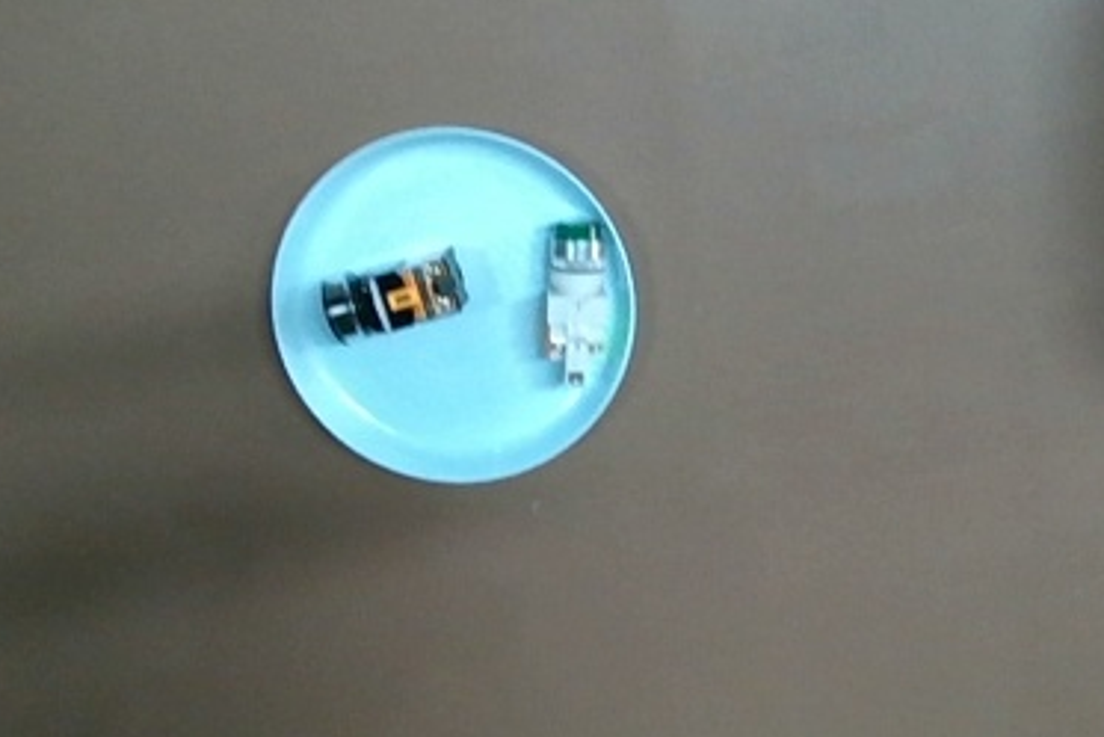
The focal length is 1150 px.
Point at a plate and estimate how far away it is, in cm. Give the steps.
Location: (445, 401)
Edge pixels: (273, 304), (634, 304)
Size in pixels = 634 − 273 = 361 px
Real size ≈ 18.6 cm
Distance from the camera = focal length × real size ÷ size in pixels = 1150 × 18.6 ÷ 361 = 59.3 cm
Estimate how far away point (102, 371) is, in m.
0.613
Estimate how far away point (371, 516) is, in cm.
63.6
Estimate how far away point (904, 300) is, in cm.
59.9
